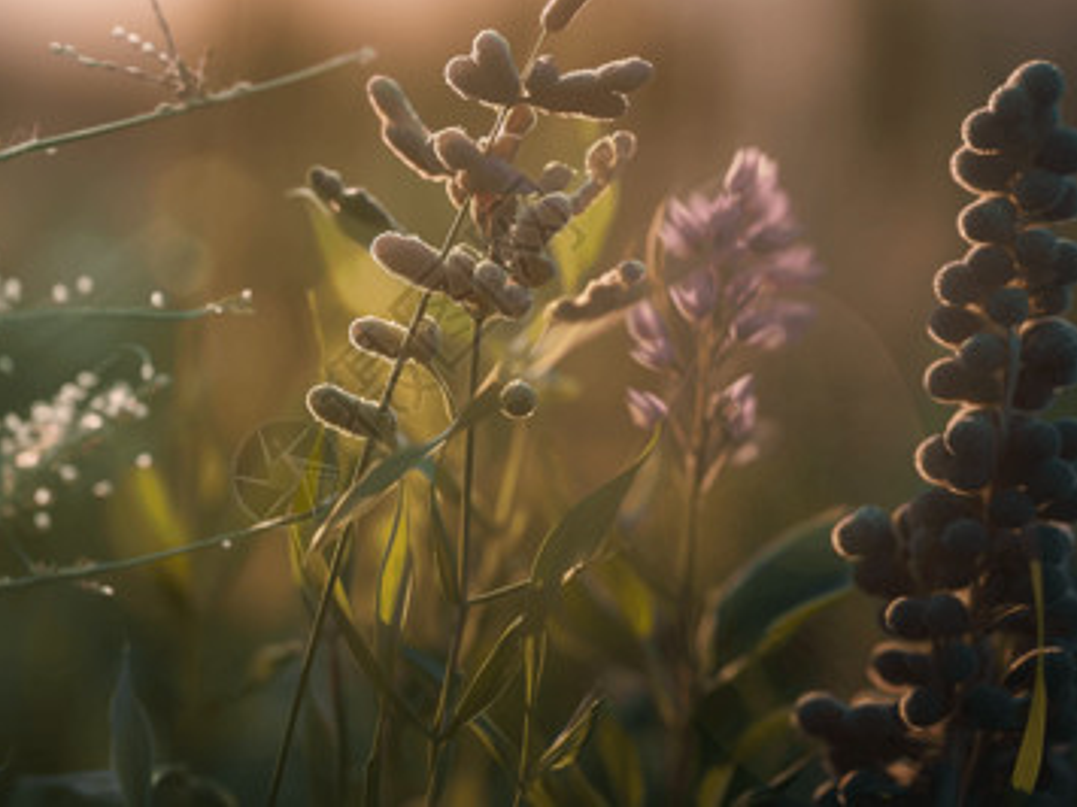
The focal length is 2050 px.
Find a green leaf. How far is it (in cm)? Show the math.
Pixel: (1036, 705)
Endpoints: (1026, 793), (1039, 562)
Span in pixels = √((1039 − 1026)² + (793 − 562)²) = 231 px
Actual span ≈ 3.1 cm
Distance = focal length × actual span ÷ span in pixels = 2050 × 3.1 ÷ 231 = 27.5 cm
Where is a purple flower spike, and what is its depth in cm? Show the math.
Pixel: (720, 304)
Endpoints: (687, 453), (756, 150)
Span in pixels = √((756 − 687)² + (453 − 150)²) = 311 px
Actual span ≈ 5.2 cm
Distance = focal length × actual span ÷ span in pixels = 2050 × 5.2 ÷ 311 = 34.3 cm
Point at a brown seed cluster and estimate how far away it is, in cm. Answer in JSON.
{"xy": [489, 189], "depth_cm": 27.0}
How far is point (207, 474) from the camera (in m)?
0.424
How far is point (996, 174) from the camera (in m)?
0.310
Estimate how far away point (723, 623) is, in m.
0.367
